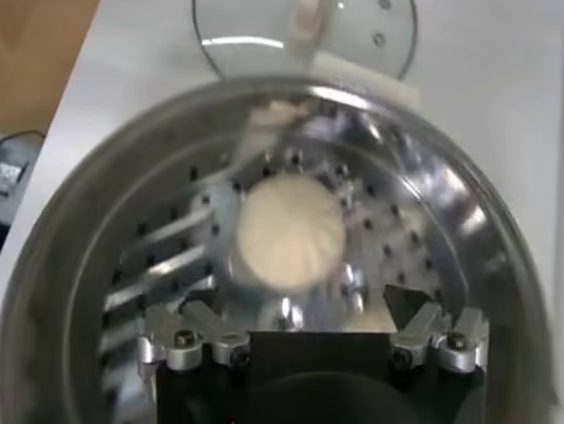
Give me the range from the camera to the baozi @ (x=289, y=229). 26.2 cm
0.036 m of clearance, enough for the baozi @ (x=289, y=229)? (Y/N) N
